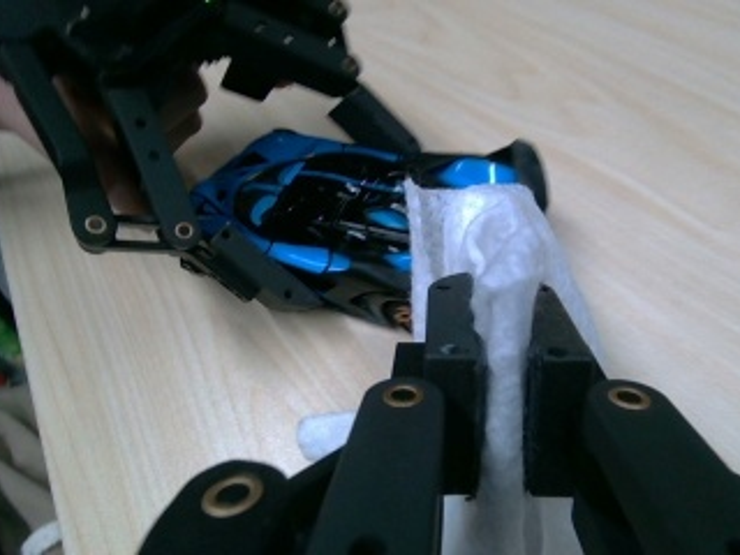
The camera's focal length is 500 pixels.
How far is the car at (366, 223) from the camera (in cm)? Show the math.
Real span ≈ 6.3 cm
Edges: (361, 318), (370, 149)
Span in the image = √((370 - 361)² + (318 - 149)²) = 169 px
Depth = focal length × real span / span in the image = 500 × 6.3 / 169 = 18.6 cm
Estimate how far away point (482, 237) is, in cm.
10.7
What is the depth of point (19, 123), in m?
0.162
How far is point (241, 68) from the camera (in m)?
0.182
